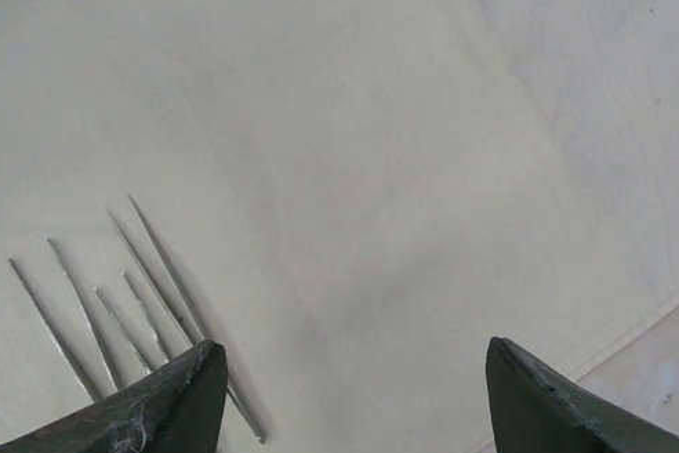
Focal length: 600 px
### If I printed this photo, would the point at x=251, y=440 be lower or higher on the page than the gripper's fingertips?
Lower.

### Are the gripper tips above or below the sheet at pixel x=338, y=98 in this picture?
Below.

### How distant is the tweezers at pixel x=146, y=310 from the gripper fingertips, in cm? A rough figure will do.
17 centimetres.

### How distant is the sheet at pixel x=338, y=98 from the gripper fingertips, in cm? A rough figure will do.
18 centimetres.

